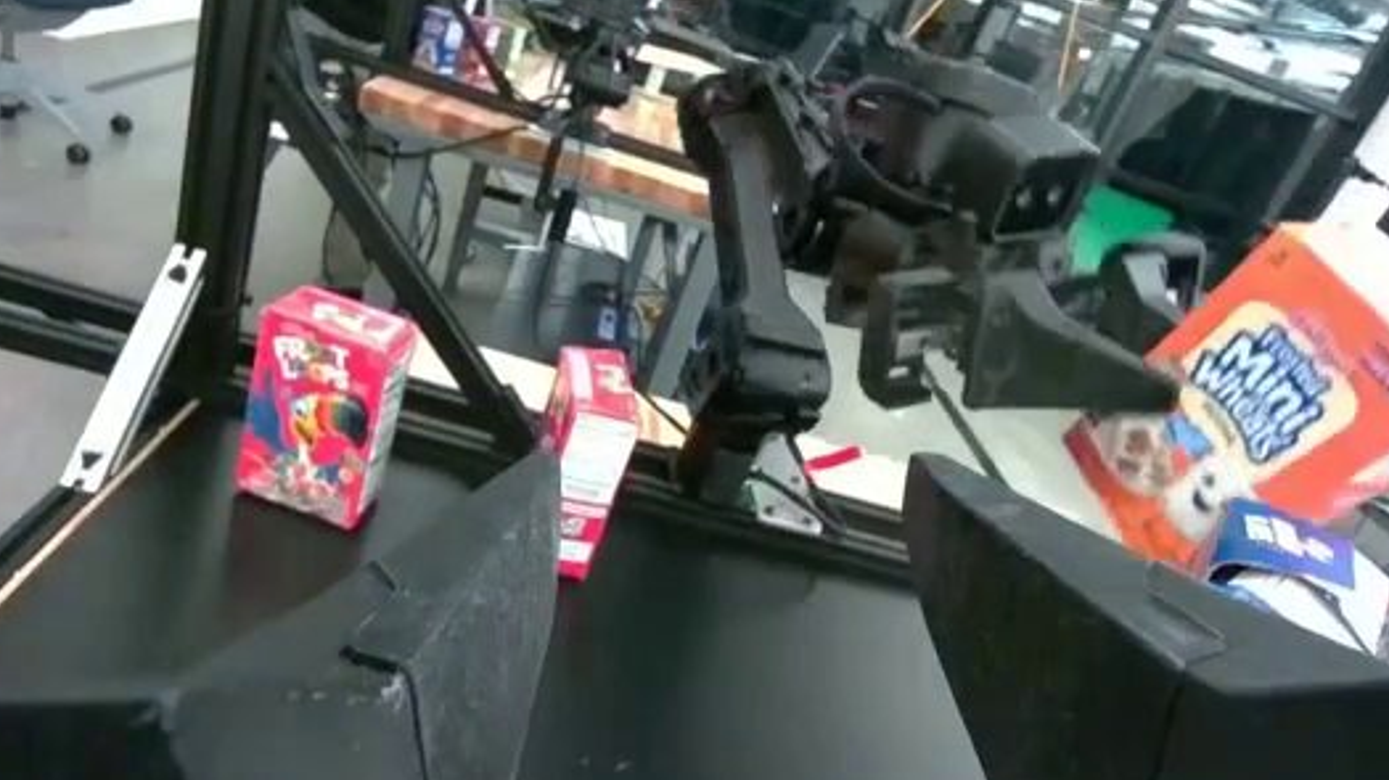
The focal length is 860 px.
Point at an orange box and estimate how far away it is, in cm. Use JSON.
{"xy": [1340, 363], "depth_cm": 27.4}
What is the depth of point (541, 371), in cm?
72.5
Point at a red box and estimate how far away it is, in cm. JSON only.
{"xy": [591, 400], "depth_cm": 48.7}
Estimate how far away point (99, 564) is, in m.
0.425
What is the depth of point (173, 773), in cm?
3.5
